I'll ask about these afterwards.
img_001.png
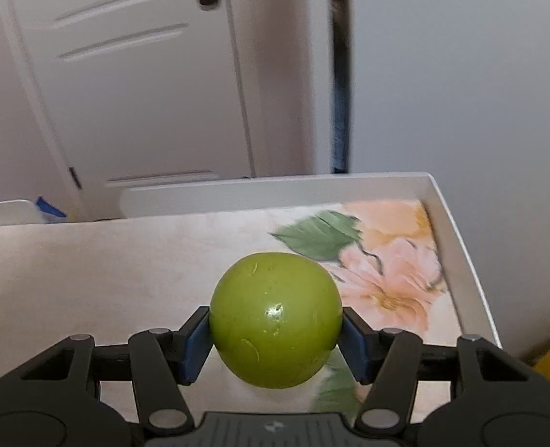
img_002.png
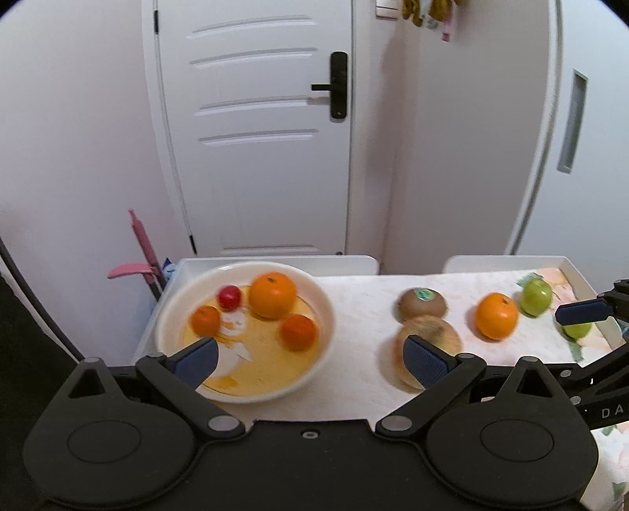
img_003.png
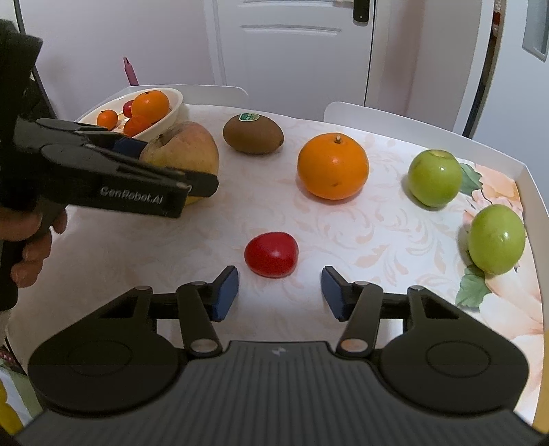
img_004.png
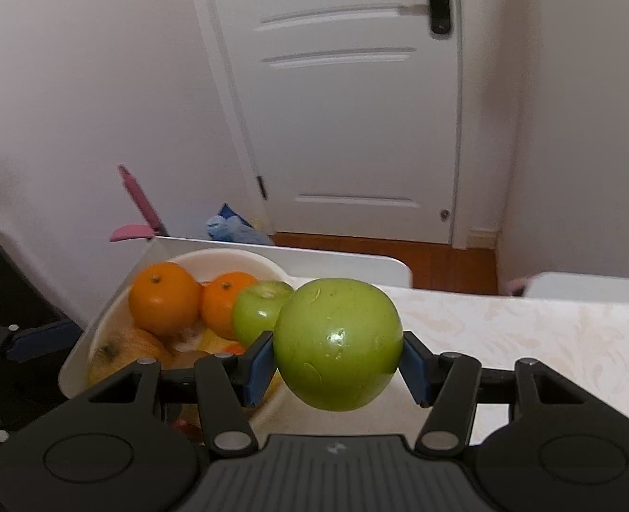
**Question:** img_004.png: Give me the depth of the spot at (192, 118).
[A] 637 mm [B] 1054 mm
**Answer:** B

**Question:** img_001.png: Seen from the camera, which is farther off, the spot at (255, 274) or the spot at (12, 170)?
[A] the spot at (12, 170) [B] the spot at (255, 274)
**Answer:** A

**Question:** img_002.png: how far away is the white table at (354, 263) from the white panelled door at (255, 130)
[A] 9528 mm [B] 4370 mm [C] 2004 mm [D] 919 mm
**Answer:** D

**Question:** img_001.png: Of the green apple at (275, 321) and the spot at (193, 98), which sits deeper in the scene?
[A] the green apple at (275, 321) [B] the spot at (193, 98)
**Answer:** B

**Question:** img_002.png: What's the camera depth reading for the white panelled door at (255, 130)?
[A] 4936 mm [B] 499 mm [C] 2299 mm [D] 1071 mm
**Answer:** D

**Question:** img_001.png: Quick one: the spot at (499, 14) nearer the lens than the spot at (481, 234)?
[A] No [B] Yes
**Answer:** B

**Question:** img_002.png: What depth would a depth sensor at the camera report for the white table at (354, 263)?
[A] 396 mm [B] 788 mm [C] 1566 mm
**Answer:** A

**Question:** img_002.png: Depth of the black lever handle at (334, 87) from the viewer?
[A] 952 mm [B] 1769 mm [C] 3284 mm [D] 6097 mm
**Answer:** A

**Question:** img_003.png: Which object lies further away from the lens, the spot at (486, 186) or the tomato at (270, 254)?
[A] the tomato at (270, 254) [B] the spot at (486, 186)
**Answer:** B

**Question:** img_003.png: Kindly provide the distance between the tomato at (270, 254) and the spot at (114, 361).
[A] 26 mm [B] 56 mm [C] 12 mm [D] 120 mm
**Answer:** D

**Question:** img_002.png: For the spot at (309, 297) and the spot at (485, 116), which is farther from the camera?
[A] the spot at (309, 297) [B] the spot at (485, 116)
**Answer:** B

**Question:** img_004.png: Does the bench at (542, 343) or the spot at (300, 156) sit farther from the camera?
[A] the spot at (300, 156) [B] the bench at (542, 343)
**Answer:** A

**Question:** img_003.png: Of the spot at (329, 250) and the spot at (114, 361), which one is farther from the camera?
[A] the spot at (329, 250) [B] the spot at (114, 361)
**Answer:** A

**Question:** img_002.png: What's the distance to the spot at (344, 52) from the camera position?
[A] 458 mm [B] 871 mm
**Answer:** B

